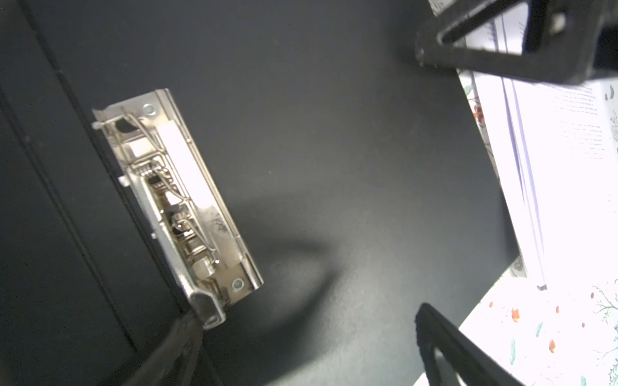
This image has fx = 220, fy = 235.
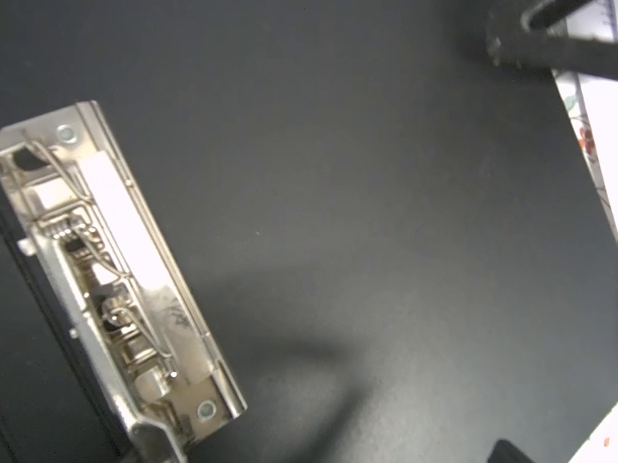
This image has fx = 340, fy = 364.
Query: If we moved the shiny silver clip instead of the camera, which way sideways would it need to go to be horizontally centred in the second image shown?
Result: right
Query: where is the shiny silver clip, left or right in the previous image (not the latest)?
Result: left
